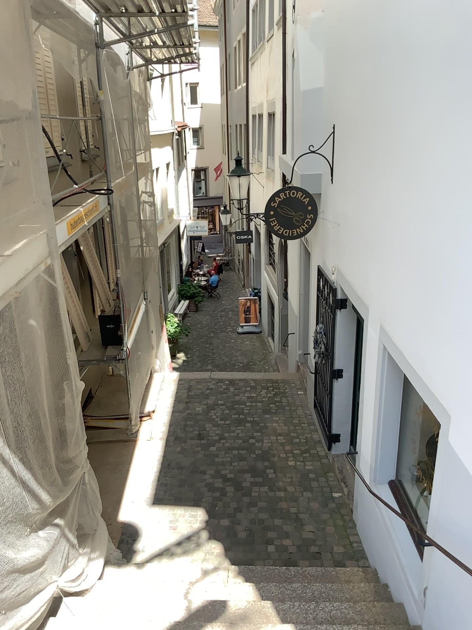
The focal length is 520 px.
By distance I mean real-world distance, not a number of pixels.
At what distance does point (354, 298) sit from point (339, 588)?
2.42m

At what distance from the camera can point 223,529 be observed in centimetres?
493

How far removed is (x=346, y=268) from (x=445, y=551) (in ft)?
9.10

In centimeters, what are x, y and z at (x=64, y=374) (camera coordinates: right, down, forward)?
(-125, 44, 378)

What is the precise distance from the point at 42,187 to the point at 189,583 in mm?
3062

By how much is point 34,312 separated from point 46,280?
1.02 feet

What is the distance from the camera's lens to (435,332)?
2.90m

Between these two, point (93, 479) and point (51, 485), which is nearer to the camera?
point (51, 485)

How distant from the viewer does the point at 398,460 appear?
4258 millimetres

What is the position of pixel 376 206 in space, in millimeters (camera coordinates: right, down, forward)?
(1033, -789, 3893)

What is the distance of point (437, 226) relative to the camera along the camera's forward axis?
2.79m

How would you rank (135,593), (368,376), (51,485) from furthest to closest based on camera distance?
(368,376), (135,593), (51,485)

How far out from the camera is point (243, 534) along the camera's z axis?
4848mm

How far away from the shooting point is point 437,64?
269cm

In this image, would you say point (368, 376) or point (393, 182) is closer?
point (393, 182)

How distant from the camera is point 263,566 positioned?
14.4 ft

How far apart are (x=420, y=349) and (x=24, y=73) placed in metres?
2.72

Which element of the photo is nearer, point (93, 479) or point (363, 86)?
point (363, 86)

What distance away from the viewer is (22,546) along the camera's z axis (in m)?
2.80

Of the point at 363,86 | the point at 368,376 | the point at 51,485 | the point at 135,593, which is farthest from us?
the point at 368,376

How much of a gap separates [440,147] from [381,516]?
2.93m

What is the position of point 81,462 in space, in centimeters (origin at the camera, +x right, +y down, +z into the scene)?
(-130, 124, 436)

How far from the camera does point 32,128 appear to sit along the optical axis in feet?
9.80
